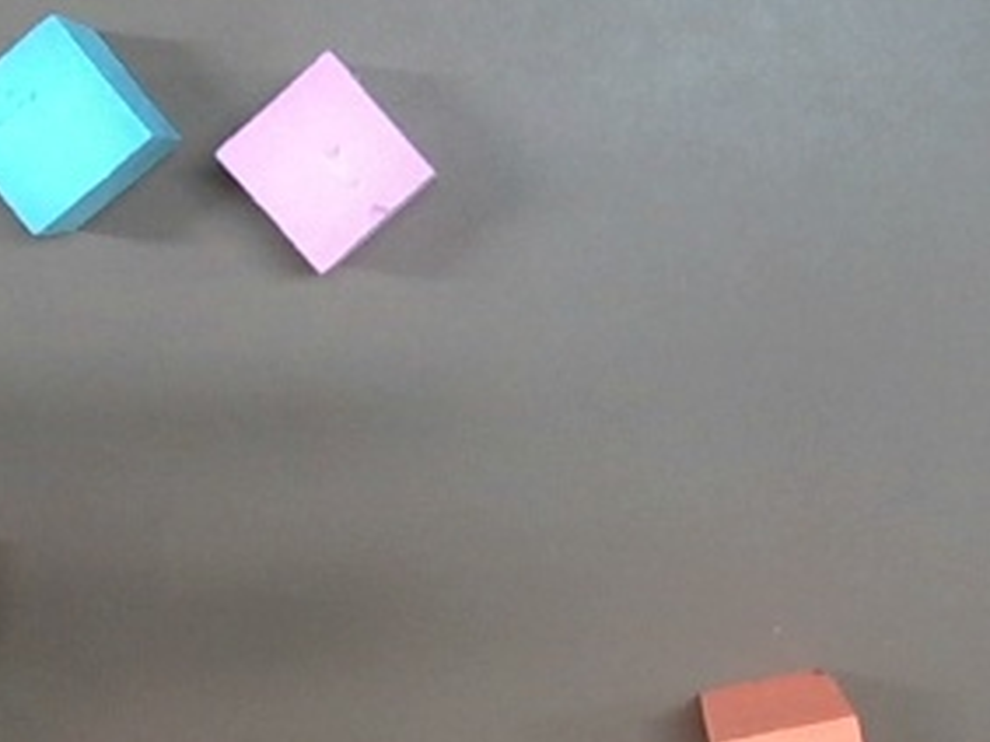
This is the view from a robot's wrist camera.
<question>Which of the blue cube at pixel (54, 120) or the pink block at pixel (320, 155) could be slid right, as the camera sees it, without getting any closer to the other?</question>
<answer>the pink block</answer>
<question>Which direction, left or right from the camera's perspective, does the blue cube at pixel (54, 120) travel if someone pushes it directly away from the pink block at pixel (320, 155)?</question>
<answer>left</answer>
